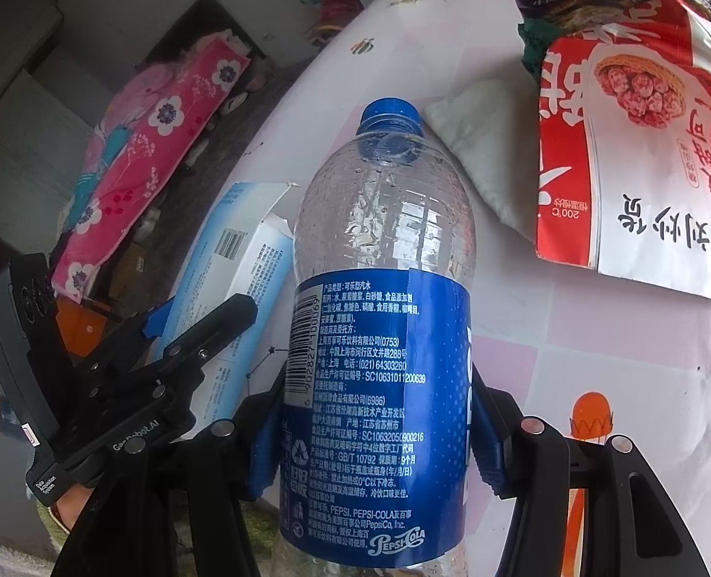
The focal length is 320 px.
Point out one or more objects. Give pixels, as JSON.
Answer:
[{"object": "red-and-white snack bag", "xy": [652, 153]}, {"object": "clear Pepsi bottle", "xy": [380, 320]}]

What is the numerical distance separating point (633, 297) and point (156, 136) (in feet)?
6.878

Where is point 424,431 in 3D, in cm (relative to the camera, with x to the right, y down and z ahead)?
(1.8, 3.8, 7.7)

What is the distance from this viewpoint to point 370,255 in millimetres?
96

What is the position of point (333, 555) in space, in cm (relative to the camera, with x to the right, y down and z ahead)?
(-0.8, 7.4, 6.6)

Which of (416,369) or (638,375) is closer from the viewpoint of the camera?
(416,369)

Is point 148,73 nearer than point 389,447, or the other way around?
point 389,447

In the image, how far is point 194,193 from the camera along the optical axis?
64.55 inches

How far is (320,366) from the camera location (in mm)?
87

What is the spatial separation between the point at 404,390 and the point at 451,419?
0.058ft

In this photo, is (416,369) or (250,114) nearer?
(416,369)

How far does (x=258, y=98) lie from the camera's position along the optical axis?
1.779 m

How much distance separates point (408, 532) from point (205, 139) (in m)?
2.316

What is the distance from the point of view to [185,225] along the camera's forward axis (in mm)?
1560

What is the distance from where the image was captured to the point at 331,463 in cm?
7.4

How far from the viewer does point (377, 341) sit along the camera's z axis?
8.5 centimetres

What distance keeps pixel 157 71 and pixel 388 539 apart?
2744 mm

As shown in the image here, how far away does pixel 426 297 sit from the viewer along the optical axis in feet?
0.297
